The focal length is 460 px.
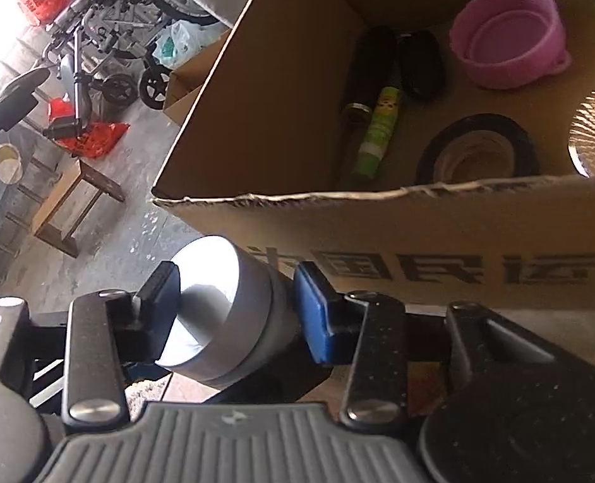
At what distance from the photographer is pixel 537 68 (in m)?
0.230

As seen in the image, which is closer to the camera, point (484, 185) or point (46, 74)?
point (484, 185)

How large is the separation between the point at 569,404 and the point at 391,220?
0.302ft

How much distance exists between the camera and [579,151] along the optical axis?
168 mm

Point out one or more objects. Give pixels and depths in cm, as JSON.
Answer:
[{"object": "box", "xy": [481, 213], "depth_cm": 12.3}, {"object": "cap", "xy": [210, 307], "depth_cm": 13.5}, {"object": "green tube", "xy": [380, 131], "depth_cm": 29.0}, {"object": "tape roll", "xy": [478, 149], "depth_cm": 24.0}, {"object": "pink bowl", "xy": [506, 36], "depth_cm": 26.2}]

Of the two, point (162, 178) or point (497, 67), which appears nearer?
point (162, 178)

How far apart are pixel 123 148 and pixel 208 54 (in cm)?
56.8

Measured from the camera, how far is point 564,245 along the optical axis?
0.415 feet

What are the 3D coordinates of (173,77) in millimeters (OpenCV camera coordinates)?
(-429, -570, 1545)

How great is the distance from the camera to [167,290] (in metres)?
0.127

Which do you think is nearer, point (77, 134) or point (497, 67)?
point (497, 67)

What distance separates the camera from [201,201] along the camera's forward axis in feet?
0.597

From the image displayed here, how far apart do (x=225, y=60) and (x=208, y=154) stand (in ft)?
0.180

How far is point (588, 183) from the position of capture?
95 mm

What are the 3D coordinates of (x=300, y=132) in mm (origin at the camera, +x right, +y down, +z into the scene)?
(3, -67, 285)

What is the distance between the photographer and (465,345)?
0.081 metres

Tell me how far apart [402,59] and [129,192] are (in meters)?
1.426

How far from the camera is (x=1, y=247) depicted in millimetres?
1954
